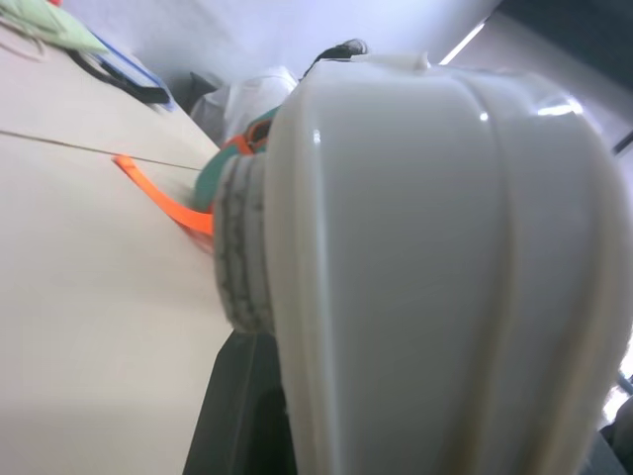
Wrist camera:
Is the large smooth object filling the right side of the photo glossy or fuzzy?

It is glossy, with bright reflections on its surface.

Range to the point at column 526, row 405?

2.0 in

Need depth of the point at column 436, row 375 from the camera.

1.9 in

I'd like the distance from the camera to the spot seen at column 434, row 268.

1.9 in

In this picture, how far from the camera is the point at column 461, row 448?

2.1 in

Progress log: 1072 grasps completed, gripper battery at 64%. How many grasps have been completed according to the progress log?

The log says 1072 grasps have been completed.

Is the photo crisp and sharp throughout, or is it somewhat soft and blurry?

The photo is somewhat soft and blurry.

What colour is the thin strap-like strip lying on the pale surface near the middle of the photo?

The strip is bright orange.

